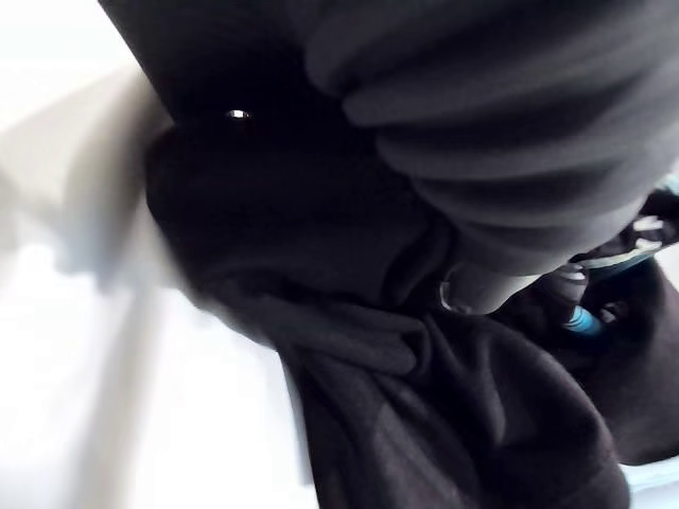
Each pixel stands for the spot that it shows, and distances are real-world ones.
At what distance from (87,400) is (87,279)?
0.163 ft

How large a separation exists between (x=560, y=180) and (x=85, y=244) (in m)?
0.10

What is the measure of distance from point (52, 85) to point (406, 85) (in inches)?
2.97

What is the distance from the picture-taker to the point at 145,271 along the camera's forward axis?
0.07 meters

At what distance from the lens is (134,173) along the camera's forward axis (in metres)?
0.07

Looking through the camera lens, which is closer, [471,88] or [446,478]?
[471,88]

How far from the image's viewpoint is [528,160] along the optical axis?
0.199 feet

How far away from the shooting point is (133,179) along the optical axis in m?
0.07

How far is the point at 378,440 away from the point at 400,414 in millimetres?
10

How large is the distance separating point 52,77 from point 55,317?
51 mm

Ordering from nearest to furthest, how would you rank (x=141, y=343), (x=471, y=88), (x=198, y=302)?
(x=471, y=88) < (x=198, y=302) < (x=141, y=343)

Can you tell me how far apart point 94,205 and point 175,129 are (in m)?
0.02

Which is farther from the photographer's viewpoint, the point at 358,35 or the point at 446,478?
the point at 446,478

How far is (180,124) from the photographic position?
0.06 meters

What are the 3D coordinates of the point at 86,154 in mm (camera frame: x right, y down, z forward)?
(-55, -23, 68)

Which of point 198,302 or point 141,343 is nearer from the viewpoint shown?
point 198,302

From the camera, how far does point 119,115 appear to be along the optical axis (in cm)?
6.8

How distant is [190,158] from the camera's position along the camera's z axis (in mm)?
63

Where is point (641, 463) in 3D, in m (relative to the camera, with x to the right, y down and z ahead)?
(0.153, 0.104, 0.165)

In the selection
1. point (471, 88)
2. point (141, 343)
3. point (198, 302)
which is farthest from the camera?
point (141, 343)

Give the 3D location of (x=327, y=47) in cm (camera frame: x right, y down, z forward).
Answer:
(-0.4, -4.6, 6.8)

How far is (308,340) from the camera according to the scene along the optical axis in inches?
3.28

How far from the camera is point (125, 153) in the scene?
0.07 m
